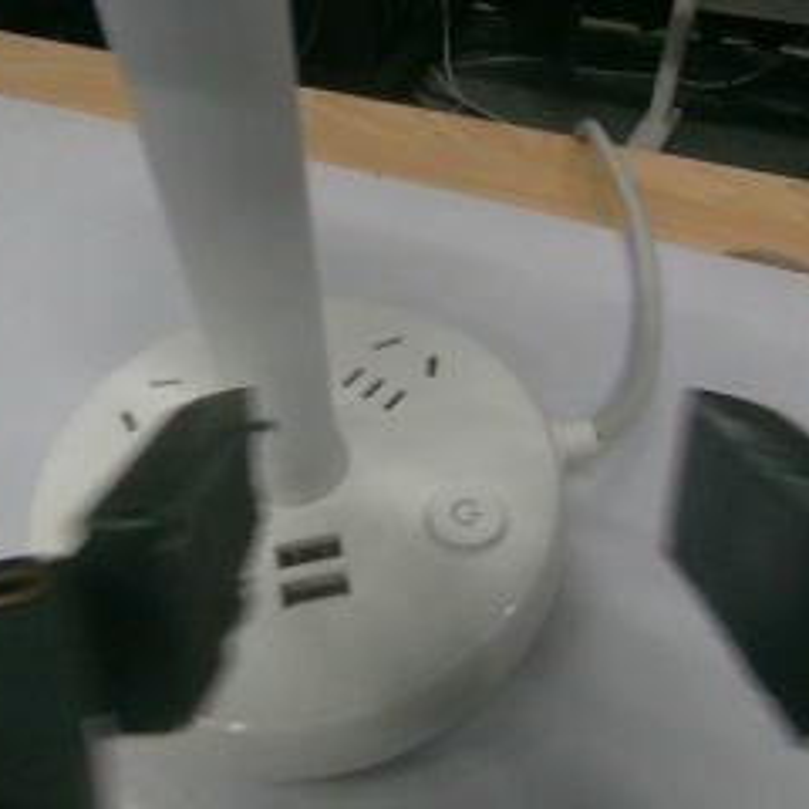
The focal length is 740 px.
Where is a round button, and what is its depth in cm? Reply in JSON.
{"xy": [466, 507], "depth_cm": 15.1}
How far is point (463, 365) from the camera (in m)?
0.182
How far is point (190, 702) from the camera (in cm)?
7.0
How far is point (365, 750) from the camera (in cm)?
13.3
